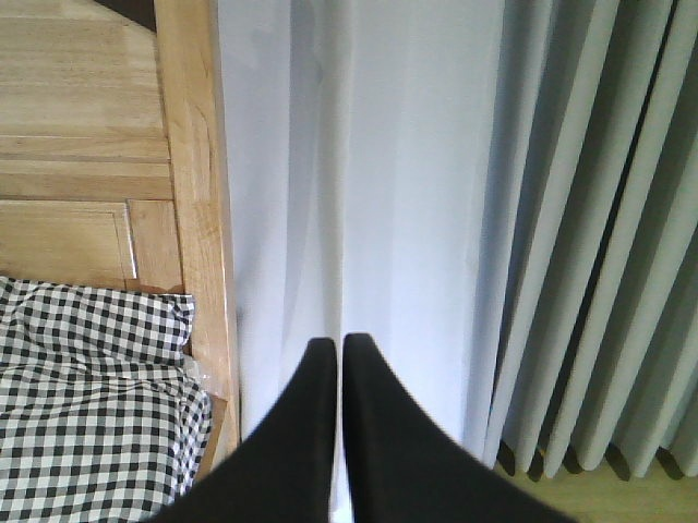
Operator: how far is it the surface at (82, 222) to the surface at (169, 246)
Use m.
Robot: approx. 0.121 m
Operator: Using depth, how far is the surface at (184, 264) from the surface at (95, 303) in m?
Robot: approx. 0.134 m
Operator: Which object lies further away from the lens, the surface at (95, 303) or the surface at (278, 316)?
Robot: the surface at (278, 316)
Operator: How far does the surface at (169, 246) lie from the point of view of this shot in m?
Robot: approx. 0.771 m
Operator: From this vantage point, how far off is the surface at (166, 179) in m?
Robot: approx. 0.727 m
